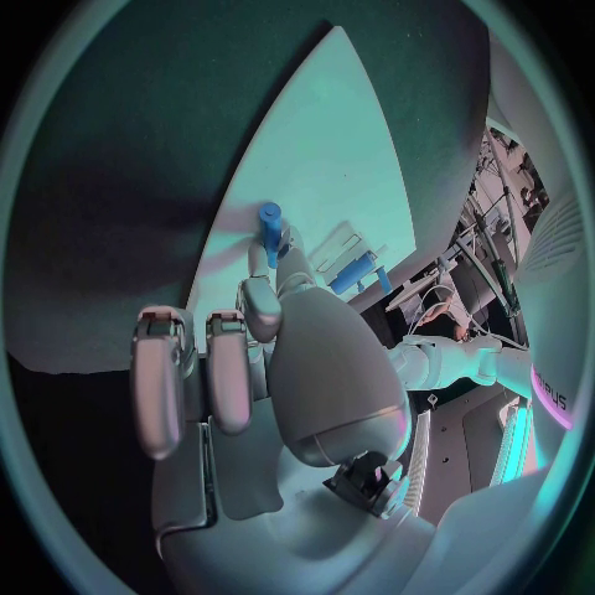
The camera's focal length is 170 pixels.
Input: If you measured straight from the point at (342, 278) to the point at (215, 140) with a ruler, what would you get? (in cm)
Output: 17.3 cm
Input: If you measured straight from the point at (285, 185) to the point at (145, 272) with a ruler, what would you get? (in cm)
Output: 11.9 cm
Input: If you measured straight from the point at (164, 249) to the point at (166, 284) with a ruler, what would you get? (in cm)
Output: 3.7 cm
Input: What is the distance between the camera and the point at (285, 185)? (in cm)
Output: 9.7 cm
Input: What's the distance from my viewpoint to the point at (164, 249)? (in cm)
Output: 9.7 cm
